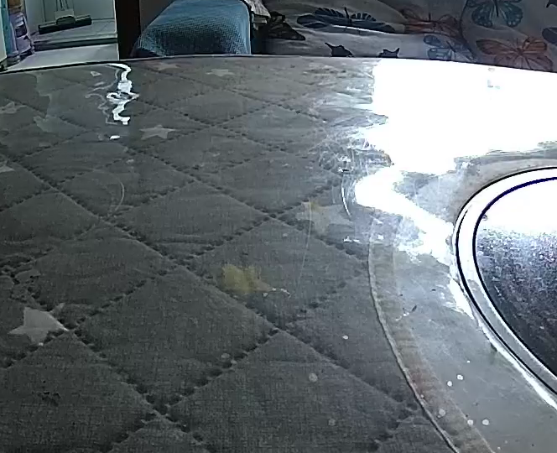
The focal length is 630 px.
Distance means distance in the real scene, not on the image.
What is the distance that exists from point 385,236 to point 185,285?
0.303ft

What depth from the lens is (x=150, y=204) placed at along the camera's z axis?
29.7 cm

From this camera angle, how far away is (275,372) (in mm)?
197

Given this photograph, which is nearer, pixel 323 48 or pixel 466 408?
pixel 466 408

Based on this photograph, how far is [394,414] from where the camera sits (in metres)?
0.180

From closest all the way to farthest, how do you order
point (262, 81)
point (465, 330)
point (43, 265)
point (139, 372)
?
point (139, 372) → point (465, 330) → point (43, 265) → point (262, 81)

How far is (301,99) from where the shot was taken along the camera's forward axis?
1.448 feet

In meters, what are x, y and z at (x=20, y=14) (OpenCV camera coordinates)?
(-1.518, -1.314, 3.378)

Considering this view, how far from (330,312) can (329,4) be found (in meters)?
1.668

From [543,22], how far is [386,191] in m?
1.718

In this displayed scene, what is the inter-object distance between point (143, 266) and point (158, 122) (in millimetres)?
170

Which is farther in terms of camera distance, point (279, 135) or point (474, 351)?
point (279, 135)

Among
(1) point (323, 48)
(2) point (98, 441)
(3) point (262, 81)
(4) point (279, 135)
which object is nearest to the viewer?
(2) point (98, 441)

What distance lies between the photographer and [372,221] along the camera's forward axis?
0.287m

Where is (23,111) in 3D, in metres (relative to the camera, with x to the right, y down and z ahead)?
(-0.187, -0.090, 0.433)

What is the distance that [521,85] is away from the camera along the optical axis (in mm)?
519

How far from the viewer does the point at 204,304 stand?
0.229m

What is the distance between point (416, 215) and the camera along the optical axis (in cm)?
29.6

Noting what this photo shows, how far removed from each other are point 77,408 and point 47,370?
2.3 cm

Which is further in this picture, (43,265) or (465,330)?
(43,265)

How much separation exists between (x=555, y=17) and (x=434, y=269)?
180.3 centimetres

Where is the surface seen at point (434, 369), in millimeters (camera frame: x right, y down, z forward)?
(52, 47, 201)

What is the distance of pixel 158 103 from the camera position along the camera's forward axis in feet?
1.426
